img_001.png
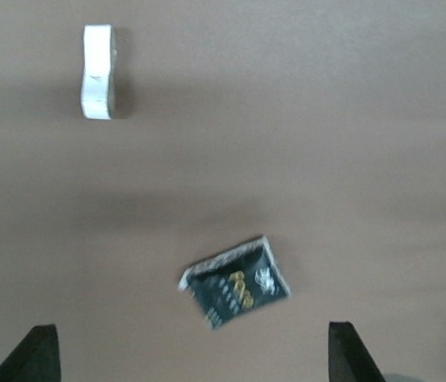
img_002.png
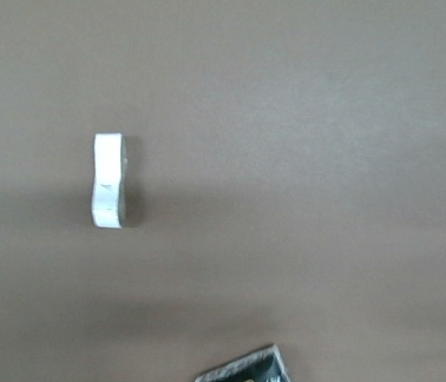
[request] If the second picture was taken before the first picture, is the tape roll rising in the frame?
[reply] yes
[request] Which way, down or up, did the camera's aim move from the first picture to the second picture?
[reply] up
